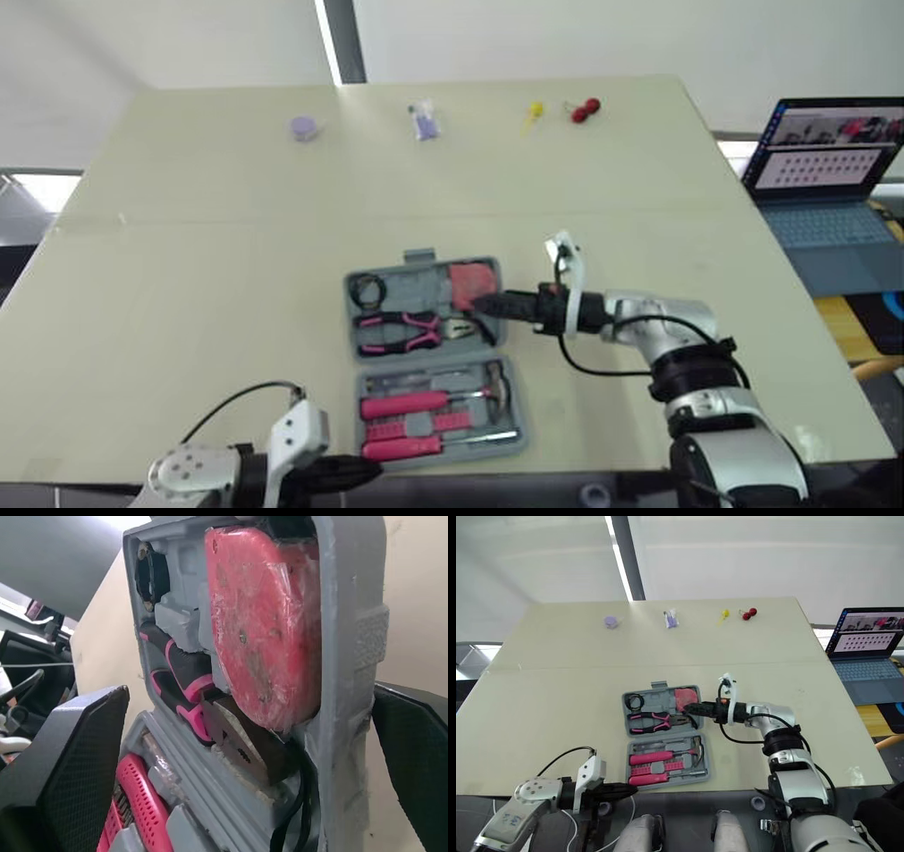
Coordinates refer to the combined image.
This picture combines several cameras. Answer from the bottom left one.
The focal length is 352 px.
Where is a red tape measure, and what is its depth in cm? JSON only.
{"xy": [260, 617], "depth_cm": 9.1}
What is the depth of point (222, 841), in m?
0.163
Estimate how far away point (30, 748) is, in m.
0.064
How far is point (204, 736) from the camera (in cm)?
17.2
